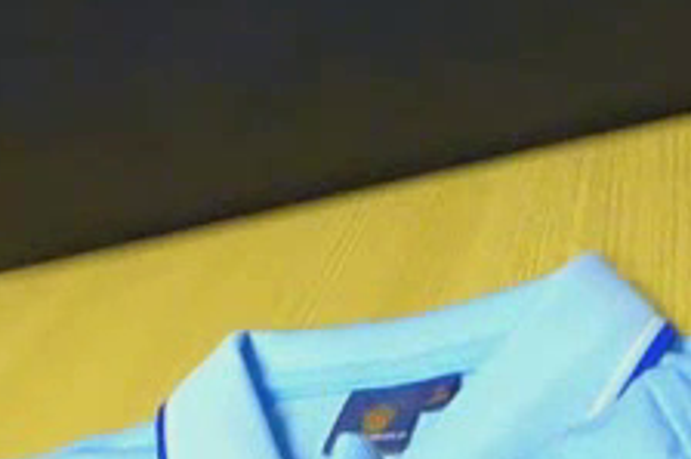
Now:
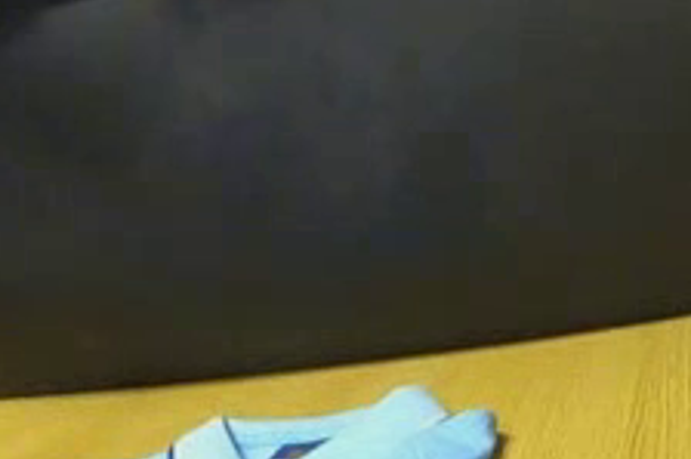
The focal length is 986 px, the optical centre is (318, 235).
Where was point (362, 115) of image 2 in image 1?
out of view
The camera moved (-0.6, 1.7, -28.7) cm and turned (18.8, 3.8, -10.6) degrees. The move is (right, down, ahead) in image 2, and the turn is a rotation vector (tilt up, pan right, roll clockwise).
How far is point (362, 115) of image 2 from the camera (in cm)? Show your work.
In image 1: out of view, so can't triangulate
Depth by eye ≈ 66.4 cm
